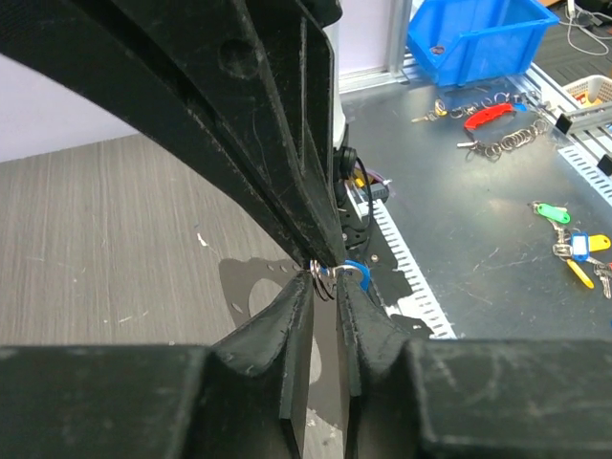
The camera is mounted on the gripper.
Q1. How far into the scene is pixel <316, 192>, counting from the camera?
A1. 136 mm

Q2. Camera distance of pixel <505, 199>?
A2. 634 mm

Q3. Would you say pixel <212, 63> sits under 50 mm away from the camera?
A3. nope

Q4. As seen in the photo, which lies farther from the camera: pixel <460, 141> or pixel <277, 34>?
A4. pixel <460, 141>

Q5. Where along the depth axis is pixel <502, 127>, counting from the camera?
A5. 732 mm

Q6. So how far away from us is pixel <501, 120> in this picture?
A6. 746 mm

